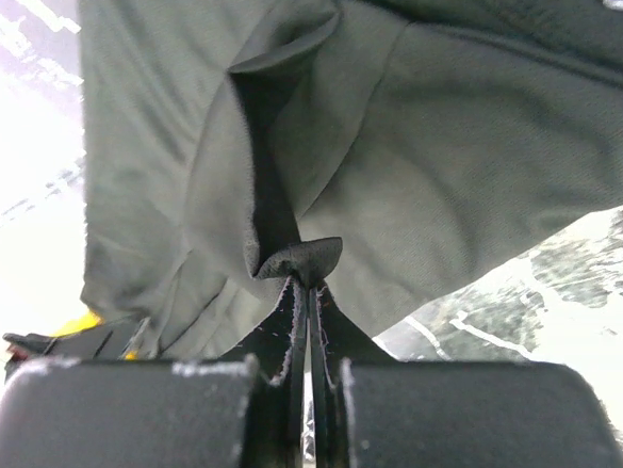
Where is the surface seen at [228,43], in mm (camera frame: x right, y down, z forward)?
(-36, -82, 177)

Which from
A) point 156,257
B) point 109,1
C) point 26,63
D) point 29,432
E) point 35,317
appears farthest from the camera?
point 35,317

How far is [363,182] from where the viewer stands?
0.19 metres

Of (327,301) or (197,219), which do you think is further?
(197,219)

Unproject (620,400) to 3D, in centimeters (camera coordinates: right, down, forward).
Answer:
(14.2, 7.6, 18.9)

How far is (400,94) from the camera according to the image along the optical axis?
15.1cm

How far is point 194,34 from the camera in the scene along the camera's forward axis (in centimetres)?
18.4

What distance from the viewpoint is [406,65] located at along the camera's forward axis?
0.14m

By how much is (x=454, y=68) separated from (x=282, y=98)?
2.75 inches

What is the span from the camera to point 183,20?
0.18 metres

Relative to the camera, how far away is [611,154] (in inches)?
5.01

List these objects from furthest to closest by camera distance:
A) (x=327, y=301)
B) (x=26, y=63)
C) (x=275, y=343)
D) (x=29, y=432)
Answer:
(x=26, y=63) > (x=327, y=301) > (x=275, y=343) > (x=29, y=432)

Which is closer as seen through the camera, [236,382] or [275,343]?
[236,382]

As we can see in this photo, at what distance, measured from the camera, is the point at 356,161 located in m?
0.18

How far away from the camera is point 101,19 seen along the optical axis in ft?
0.67

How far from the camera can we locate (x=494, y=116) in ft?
0.45

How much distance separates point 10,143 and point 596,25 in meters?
0.44

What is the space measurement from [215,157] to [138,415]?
0.626 feet

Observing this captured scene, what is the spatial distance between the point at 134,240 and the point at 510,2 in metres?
0.31

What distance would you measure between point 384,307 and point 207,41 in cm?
16.3

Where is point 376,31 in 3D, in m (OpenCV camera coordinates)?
(0.022, -0.069, 0.141)

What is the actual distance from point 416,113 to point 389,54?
0.076ft

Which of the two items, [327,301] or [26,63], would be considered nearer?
[327,301]
